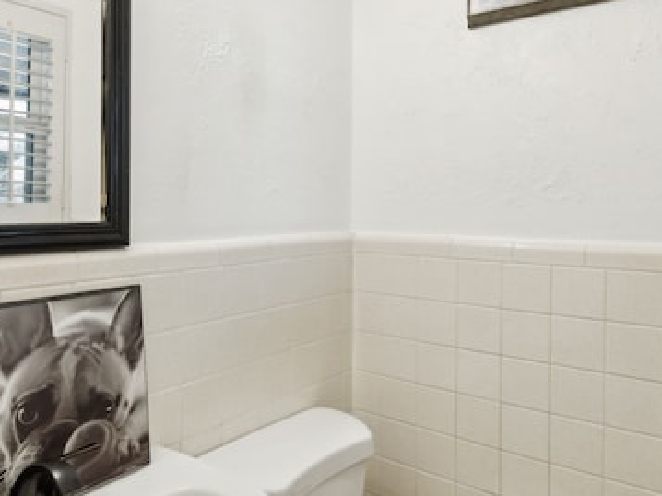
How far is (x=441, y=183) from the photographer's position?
1483mm

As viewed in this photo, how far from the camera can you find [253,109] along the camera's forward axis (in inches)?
52.8

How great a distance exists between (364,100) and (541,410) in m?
0.91

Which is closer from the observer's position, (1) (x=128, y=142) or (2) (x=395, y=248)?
(1) (x=128, y=142)

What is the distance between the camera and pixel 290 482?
45.4 inches

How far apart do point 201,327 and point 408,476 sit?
2.36ft

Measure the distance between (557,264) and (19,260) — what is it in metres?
1.07

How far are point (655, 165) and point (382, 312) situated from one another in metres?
0.75

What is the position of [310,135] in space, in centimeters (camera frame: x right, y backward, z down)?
(-5, -151, -30)

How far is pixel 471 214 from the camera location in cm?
144

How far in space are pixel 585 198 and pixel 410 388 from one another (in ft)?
2.15

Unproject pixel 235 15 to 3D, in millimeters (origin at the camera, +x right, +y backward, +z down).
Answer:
(-217, -1269, -527)

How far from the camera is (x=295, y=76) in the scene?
1.45 meters

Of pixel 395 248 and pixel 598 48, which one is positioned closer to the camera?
pixel 598 48

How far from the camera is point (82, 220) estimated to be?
1.01 meters

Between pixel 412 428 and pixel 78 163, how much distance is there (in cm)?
106

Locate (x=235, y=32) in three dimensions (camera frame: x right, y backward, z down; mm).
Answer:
(-217, -1272, -489)

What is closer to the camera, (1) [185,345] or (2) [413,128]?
(1) [185,345]

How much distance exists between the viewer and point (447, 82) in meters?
1.45

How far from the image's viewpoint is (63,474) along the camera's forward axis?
36.2 inches

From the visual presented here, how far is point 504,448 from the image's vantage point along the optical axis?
140 cm
